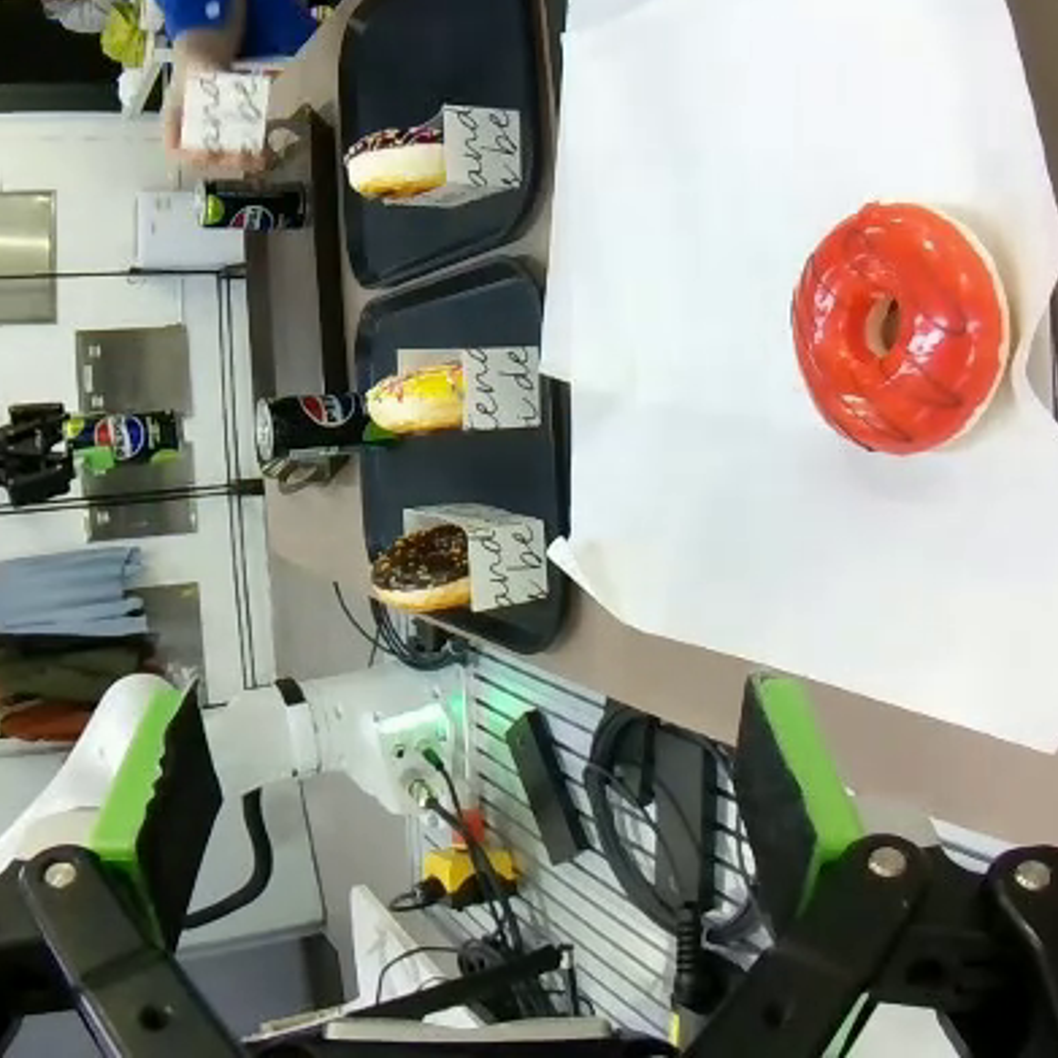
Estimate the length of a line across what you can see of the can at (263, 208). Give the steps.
True span: about 11.3 cm
Edges: (198, 208), (304, 208)
Span in the image = 304 - 198 = 106 px
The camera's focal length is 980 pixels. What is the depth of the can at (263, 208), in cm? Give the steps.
Distance from the camera = focal length * true span / span in the image = 980 * 11.3 / 106 = 104.5 cm
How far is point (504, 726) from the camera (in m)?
1.017
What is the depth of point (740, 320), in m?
0.424
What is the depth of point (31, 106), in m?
4.489
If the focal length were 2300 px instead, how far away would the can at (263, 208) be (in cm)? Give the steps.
Distance from the camera = focal length * true span / span in the image = 2300 * 11.3 / 106 = 245.2 cm
